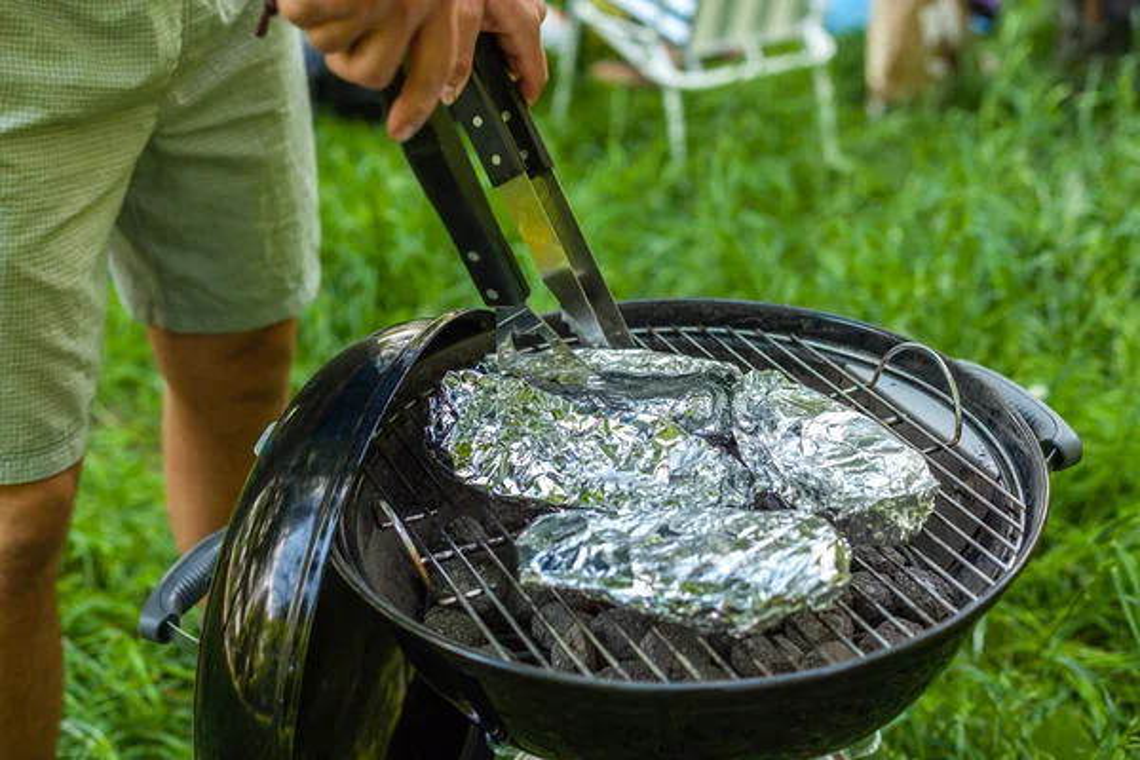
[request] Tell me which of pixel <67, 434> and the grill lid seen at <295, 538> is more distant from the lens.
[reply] It would be pixel <67, 434>.
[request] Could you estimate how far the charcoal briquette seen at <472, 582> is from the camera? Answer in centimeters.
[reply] Around 120.6 cm.
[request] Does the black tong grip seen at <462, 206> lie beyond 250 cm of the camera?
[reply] Nope.
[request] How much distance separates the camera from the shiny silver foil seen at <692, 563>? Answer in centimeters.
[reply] The camera is 109.8 cm from the shiny silver foil seen at <692, 563>.
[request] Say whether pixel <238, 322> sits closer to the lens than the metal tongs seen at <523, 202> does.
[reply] Nope.
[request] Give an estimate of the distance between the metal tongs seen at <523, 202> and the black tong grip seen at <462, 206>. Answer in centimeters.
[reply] I get 6.6 cm.
